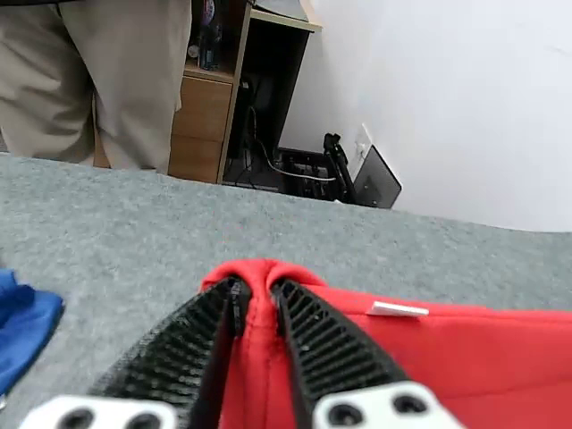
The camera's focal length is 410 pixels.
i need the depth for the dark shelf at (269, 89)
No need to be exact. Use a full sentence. The range from the camera to the dark shelf at (269, 89) is 1.37 meters.
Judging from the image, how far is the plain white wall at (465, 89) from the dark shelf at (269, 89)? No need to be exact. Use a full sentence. The plain white wall at (465, 89) and the dark shelf at (269, 89) are 0.67 meters apart.
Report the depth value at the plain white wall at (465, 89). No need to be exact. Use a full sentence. The plain white wall at (465, 89) is at a depth of 0.87 meters.
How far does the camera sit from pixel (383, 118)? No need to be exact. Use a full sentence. Relative to the camera, pixel (383, 118) sits at a depth of 1.18 meters.
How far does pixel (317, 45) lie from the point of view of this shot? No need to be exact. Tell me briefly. The camera is separated from pixel (317, 45) by 1.25 meters.
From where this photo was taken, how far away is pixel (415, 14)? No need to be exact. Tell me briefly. By my estimate, pixel (415, 14) is 1.01 meters from the camera.
